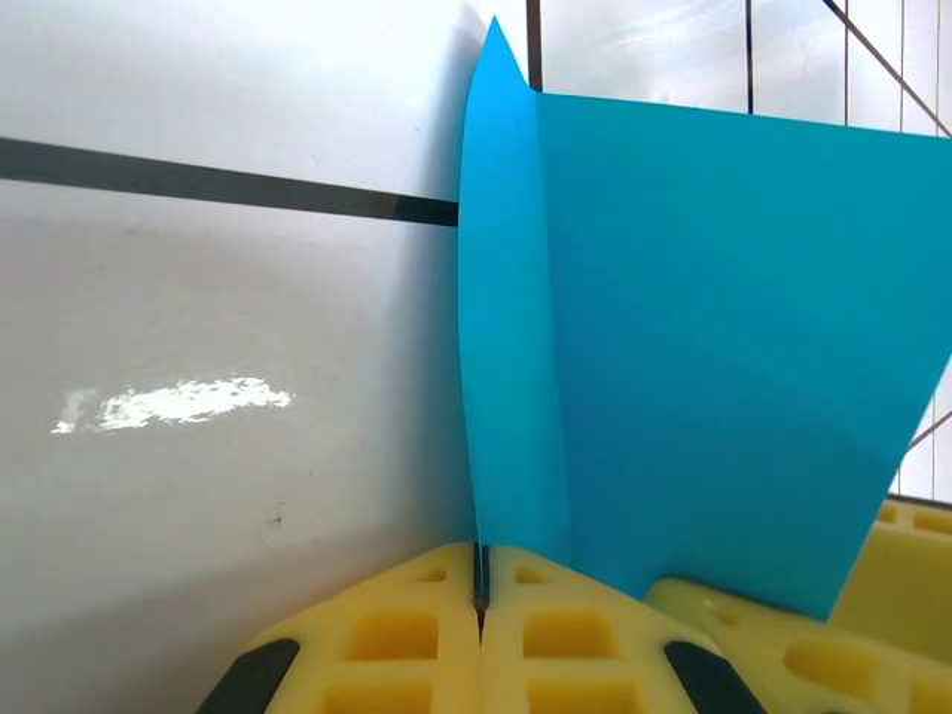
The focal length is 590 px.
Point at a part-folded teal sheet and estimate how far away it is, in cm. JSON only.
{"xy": [705, 296], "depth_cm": 9.9}
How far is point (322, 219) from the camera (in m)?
0.080
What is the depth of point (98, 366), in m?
0.062
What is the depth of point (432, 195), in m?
0.093
